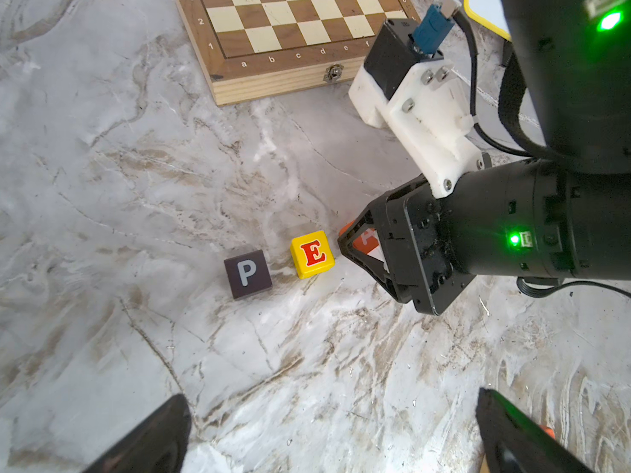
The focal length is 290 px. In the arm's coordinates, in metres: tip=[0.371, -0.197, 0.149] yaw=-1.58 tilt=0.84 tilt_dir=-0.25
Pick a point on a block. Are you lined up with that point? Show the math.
Block: at (311, 252)
Where the gripper would land if lowered straight down: (292, 376)
Error right in the picture ~ 0.009 m
Error up in the picture ~ 0.085 m
Picture right, in the arm's axes = (cos(yaw), sin(yaw)) = (cos(-1.58), sin(-1.58)) = (-0.009, -1.000)
Picture up, in the arm's axes = (-sin(yaw), cos(yaw)) = (1.000, -0.009)
Move = error right * picture right + error up * picture up = 0.009 * (-0.009, -1.000) + 0.085 * (1.000, -0.009) = (0.085, -0.010) m
New position = tip + move = (0.371, -0.197) + (0.085, -0.010) = (0.456, -0.207) m
Length of the move = sqrt(0.085**2 + (-0.010)**2) = 0.086 m
Lined up (within 0.02 m)? 0.086 >= 0.02, so no
